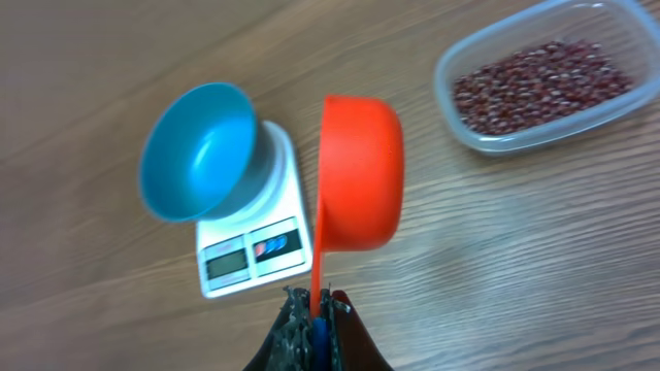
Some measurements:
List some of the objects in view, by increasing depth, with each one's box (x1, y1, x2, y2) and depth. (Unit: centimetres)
1. clear plastic container: [434, 0, 660, 156], 26.9 cm
2. dark red beans: [453, 40, 633, 135], 29.7 cm
3. white kitchen scale: [196, 121, 312, 298], 39.4 cm
4. blue bowl: [139, 82, 272, 222], 44.8 cm

